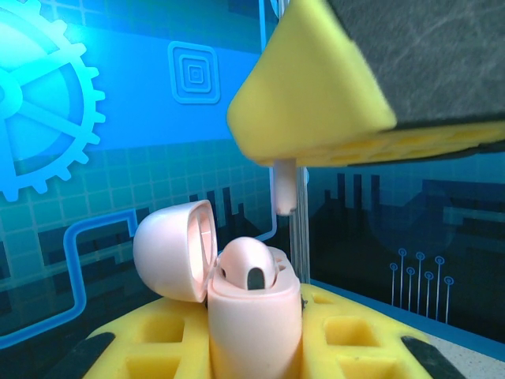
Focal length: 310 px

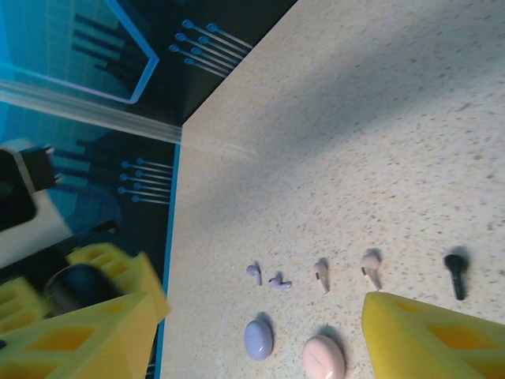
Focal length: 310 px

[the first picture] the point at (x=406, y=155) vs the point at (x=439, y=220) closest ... The point at (x=406, y=155)
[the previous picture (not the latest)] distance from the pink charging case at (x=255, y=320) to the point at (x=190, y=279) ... 1.9 centimeters
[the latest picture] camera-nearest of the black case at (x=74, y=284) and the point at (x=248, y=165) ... The black case at (x=74, y=284)
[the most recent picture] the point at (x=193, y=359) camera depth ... 58.8 centimeters
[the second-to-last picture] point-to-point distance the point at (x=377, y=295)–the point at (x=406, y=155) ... 75.3 centimeters
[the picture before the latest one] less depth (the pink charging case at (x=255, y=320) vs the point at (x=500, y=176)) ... The pink charging case at (x=255, y=320)
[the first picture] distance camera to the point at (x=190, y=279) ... 7.6 centimeters
